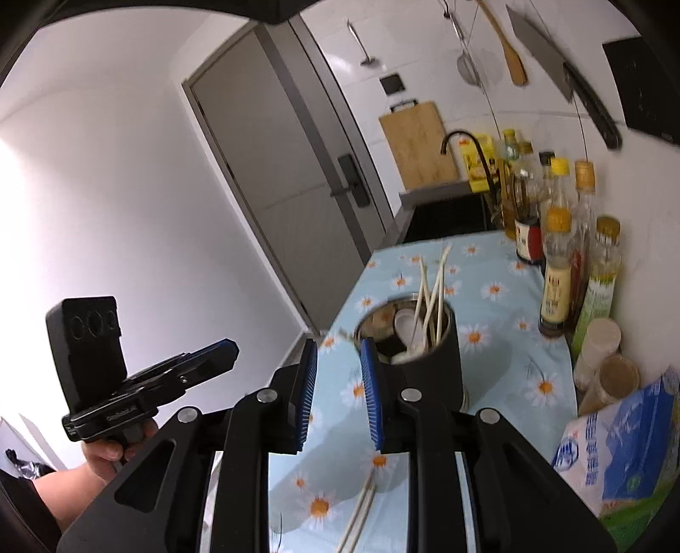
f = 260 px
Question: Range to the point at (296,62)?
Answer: Somewhere near 92.5 centimeters.

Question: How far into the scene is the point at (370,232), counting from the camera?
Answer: 137.9 centimeters from the camera.

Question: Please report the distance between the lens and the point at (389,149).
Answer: About 105.8 centimeters from the camera.

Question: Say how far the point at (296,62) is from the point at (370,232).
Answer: About 99.5 centimeters, straight-line.

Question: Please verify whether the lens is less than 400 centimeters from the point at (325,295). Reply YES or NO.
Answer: YES

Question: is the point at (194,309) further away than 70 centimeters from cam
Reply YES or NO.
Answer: YES

